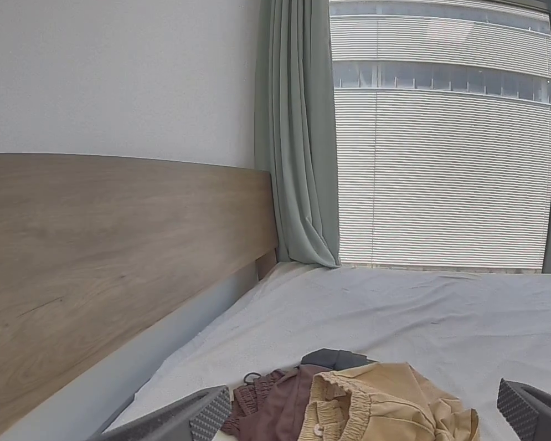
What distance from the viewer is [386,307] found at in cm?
90.1

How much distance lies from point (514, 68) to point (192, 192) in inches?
68.82

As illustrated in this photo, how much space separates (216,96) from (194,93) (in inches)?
5.92

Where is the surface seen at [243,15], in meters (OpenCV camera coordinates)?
(-0.199, -0.966, 1.248)

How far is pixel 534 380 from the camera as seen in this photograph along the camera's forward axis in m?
0.403

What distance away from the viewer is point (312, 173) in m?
1.389

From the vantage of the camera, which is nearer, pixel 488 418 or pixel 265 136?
pixel 488 418

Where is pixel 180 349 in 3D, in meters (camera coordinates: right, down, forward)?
(-0.267, 0.335, 0.734)

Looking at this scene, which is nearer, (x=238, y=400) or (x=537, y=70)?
(x=238, y=400)

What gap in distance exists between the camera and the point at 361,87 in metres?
1.414

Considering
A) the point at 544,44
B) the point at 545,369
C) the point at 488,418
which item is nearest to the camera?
the point at 488,418

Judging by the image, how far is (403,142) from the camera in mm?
1372

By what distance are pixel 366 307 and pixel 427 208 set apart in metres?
0.760

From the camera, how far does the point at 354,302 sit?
97.3 centimetres

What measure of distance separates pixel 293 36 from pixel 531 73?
1350 millimetres

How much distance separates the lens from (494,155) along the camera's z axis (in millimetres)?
1233

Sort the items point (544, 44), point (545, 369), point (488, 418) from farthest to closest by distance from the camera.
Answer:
point (544, 44) > point (545, 369) > point (488, 418)

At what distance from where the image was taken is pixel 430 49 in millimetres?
1286

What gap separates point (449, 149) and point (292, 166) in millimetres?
833

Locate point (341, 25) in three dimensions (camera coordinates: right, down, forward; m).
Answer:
(0.311, -1.110, 1.430)

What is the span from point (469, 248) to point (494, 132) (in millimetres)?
671

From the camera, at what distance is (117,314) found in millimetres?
577

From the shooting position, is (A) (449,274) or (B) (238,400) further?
(A) (449,274)
